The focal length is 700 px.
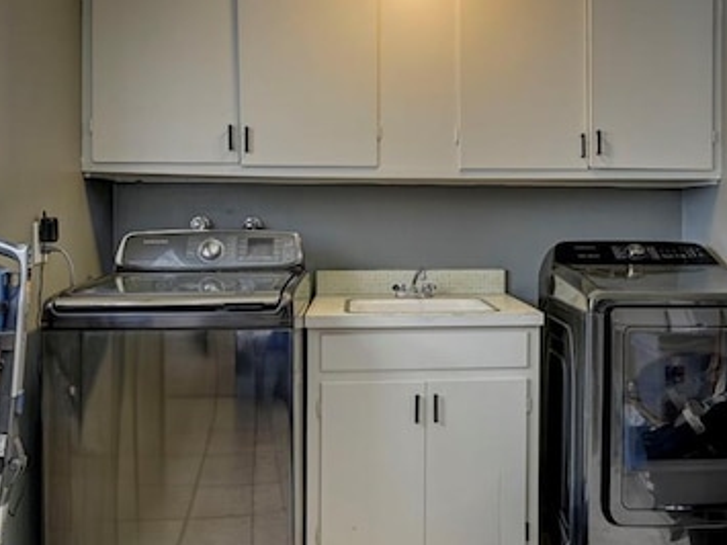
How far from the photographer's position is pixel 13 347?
1.76 metres

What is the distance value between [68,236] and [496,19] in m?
1.67

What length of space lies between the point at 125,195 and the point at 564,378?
1.84 metres

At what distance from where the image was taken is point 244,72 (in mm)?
2543

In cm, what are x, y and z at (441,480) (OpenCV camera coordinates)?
(27, 70, 239)

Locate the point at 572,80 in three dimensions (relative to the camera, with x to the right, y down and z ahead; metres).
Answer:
(0.79, -0.72, 2.52)

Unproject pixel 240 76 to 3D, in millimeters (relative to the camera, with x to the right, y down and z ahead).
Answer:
(-428, -701, 2552)

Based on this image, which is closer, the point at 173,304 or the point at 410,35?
the point at 173,304

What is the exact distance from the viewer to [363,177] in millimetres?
2596

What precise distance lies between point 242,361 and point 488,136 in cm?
121

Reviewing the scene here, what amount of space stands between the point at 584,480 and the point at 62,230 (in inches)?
72.8

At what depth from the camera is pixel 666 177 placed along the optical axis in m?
2.58

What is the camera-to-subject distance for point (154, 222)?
2.93m

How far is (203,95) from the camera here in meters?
2.57

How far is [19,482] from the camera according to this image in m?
2.13

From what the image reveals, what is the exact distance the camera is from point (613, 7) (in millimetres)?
2481

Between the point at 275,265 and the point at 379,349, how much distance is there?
536 mm

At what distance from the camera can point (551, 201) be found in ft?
9.59

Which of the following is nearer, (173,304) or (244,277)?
(173,304)

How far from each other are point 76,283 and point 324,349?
863 mm
